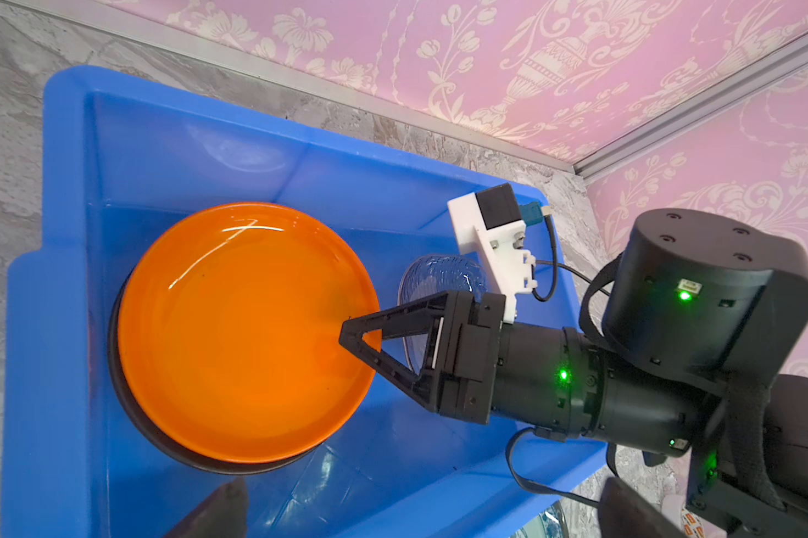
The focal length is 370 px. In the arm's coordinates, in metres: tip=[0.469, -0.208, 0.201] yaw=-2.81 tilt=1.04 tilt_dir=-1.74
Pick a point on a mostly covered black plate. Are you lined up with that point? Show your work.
Mostly covered black plate: pixel (130, 411)
Where the gripper would land if lowered straight down: (230, 474)
Error right in the image ≈ -0.058 m
Error up in the image ≈ 0.029 m
Image right, in the arm's axes = (cos(yaw), sin(yaw)) = (cos(-2.81), sin(-2.81)) = (-0.946, -0.326)
Image up, in the arm's axes = (-sin(yaw), cos(yaw)) = (0.326, -0.946)
Move = error right × image right + error up × image up = -0.058 × (-0.946, -0.326) + 0.029 × (0.326, -0.946) = (0.064, -0.009) m
New position = tip + move = (0.469, -0.208) + (0.064, -0.009) = (0.533, -0.217) m
Distance to move = √(0.064² + (-0.009)²) = 0.065 m
Lined up (within 0.02 m)? 0.065 ≥ 0.02, so no
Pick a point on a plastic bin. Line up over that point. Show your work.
Plastic bin: pixel (64, 249)
Where the gripper would land if lowered straight down: (230, 474)
Error right in the image ≈ -0.092 m
Error up in the image ≈ 0.075 m
Image right, in the arm's axes = (cos(yaw), sin(yaw)) = (cos(-2.81), sin(-2.81)) = (-0.946, -0.326)
Image up, in the arm's axes = (-sin(yaw), cos(yaw)) = (0.326, -0.946)
Move = error right × image right + error up × image up = -0.092 × (-0.946, -0.326) + 0.075 × (0.326, -0.946) = (0.111, -0.041) m
New position = tip + move = (0.469, -0.208) + (0.111, -0.041) = (0.580, -0.249) m
Distance to move = √(0.111² + (-0.041)²) = 0.118 m
Lined up to begin with (within 0.02 m)? 0.118 ≥ 0.02, so no
